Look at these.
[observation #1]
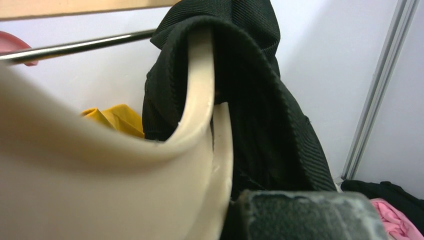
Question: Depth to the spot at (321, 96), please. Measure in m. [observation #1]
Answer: 0.584 meters

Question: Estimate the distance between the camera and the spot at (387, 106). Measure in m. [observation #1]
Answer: 0.613 meters

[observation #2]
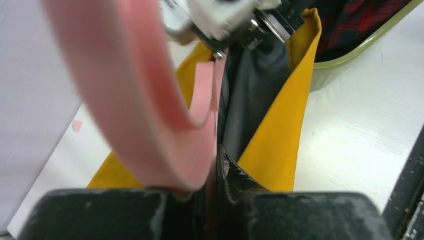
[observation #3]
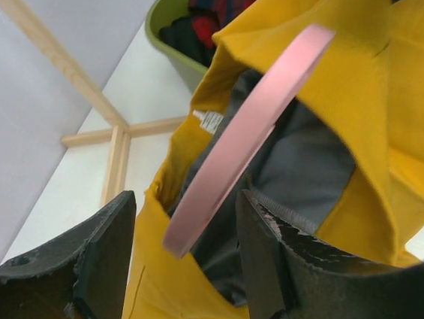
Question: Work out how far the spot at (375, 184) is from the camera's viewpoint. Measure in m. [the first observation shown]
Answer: 0.637 meters

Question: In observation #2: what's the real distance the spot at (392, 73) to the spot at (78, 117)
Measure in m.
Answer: 0.721 meters

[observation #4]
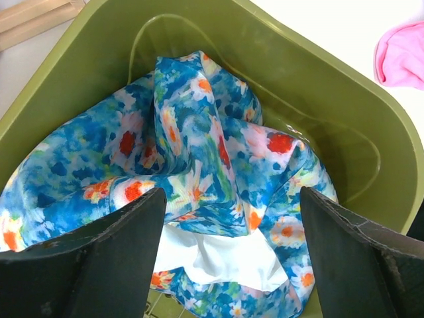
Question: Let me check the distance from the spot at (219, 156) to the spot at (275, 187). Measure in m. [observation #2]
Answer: 0.047 meters

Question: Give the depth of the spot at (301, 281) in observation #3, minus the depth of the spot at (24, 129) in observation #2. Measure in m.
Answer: -0.428 meters

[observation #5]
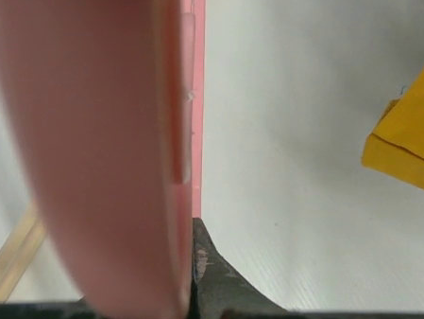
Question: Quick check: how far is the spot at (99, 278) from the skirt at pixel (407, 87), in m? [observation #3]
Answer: 0.253 meters

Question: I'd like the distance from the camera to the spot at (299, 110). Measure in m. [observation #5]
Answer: 0.407 meters

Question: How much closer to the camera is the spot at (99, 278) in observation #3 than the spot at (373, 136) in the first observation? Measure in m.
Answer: 0.587 meters

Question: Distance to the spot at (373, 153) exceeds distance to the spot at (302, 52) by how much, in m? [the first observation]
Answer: 0.179 meters

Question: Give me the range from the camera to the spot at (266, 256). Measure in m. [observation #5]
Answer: 0.394 meters

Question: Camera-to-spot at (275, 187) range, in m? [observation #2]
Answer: 0.135 meters

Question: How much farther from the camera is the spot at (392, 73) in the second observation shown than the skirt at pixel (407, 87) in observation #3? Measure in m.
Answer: 0.153 meters

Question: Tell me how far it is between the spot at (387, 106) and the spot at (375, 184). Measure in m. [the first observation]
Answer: 0.231 meters

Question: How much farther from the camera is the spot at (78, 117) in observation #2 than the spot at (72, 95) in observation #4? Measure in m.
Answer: 0.346 meters

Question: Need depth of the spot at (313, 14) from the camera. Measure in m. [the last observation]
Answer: 0.417 meters

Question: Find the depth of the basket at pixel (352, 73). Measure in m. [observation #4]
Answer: 0.196 meters

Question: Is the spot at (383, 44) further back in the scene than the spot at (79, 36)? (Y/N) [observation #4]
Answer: Y

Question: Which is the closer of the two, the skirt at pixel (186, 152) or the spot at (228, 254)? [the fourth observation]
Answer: the skirt at pixel (186, 152)

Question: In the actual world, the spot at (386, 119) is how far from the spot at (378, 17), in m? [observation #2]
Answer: 0.203 meters

